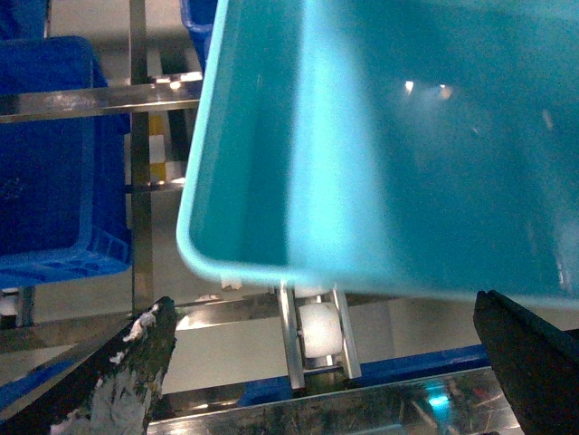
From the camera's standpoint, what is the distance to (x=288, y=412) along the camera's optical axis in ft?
0.647

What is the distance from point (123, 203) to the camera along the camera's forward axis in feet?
1.883

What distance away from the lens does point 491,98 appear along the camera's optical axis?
0.263 meters

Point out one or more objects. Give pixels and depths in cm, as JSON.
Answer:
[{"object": "bin", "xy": [407, 136], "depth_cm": 24.5}]

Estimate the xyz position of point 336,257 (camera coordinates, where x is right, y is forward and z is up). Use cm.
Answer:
(2.5, 21.8, -2.0)

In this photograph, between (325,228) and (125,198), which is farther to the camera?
(125,198)

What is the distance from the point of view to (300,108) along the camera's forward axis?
0.820 ft

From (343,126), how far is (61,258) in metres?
0.375

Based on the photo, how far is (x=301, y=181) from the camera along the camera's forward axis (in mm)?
231

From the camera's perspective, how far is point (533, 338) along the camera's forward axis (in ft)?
0.259

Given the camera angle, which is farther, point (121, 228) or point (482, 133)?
point (121, 228)

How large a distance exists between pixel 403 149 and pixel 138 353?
0.209m

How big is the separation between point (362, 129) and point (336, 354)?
0.145 meters

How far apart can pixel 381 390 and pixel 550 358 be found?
0.468 feet

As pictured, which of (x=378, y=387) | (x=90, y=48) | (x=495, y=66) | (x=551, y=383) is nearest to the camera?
(x=551, y=383)

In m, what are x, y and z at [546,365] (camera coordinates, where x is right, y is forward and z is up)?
(0.053, 0.076, -0.030)

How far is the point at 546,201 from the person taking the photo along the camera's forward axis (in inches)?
9.29

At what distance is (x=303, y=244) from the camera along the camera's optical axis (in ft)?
0.720
